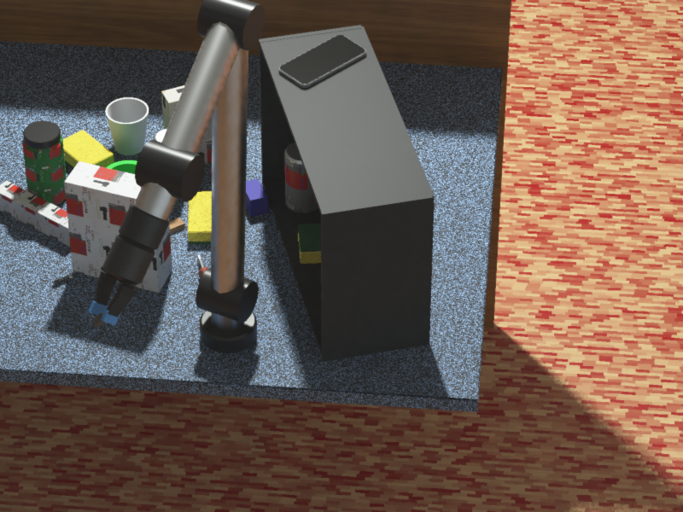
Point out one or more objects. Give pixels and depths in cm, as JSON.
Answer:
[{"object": "sponge", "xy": [85, 151], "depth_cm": 466.8}, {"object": "jar", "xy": [44, 161], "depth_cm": 452.2}]

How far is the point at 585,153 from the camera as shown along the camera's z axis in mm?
5817

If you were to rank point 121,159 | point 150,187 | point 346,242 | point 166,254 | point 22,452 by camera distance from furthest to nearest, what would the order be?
point 22,452
point 121,159
point 166,254
point 346,242
point 150,187

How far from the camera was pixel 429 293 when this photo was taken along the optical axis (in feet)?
13.927

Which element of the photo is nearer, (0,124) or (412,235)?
(412,235)

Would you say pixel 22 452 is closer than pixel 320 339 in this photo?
No

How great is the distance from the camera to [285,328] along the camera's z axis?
435.3 centimetres

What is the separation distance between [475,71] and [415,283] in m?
0.809

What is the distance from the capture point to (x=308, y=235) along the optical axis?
447.2cm

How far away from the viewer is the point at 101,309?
386.3cm

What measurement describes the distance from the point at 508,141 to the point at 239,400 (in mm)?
1045

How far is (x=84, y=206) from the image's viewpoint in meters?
4.350

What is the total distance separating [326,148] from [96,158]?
61.8 centimetres

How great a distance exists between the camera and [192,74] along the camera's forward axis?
12.754 ft

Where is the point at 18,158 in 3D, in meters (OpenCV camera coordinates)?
(-0.601, -0.182, 4.705)

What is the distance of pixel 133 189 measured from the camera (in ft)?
14.157

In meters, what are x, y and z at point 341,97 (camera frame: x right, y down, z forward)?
(-0.001, -0.270, 4.310)

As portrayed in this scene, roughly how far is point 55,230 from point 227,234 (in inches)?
18.70
